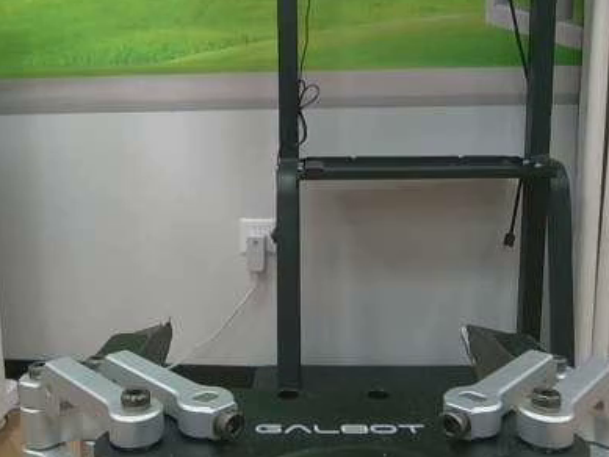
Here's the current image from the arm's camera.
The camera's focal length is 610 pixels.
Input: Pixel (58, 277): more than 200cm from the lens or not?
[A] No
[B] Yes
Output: A
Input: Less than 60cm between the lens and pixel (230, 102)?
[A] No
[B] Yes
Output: A
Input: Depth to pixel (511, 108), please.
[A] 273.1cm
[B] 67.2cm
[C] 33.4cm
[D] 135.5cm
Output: D
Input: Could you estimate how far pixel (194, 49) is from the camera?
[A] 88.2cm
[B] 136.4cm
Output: B
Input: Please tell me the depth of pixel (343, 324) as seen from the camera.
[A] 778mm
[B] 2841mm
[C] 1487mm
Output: C
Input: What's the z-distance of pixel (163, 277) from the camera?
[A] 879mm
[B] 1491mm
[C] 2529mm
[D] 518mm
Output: B
